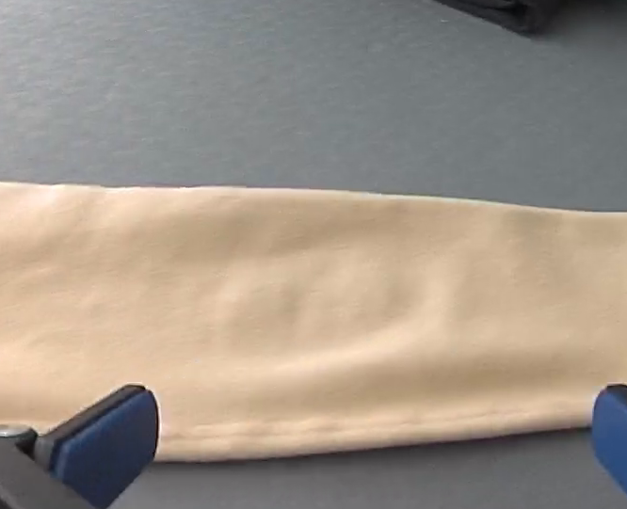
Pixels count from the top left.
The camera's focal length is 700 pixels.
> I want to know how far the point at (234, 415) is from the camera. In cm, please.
20.5 centimetres.
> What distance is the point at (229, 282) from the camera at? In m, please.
0.236 metres.
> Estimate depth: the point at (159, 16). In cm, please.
35.2 centimetres.
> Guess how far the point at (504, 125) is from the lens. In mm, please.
290 millimetres.
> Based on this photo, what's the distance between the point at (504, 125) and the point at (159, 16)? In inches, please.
7.5 inches.
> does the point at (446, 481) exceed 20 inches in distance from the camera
No.
